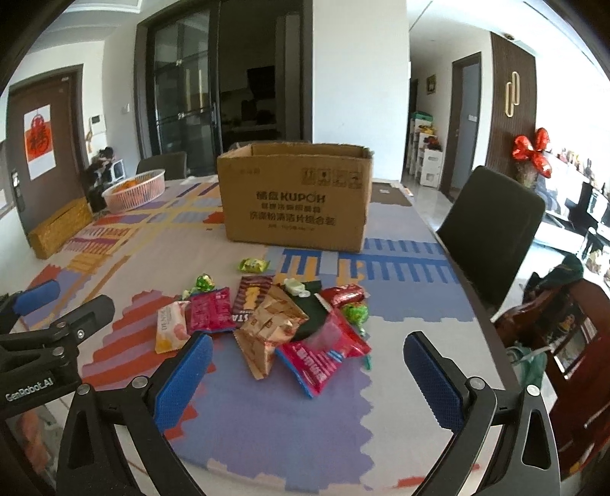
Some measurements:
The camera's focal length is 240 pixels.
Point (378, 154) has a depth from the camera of 53.0 inches.
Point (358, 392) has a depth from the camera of 7.4 inches.
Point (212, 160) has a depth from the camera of 64.8 inches.
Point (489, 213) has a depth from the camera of 22.6 inches.
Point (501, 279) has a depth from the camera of 20.0 inches.
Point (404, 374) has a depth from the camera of 7.8 inches.
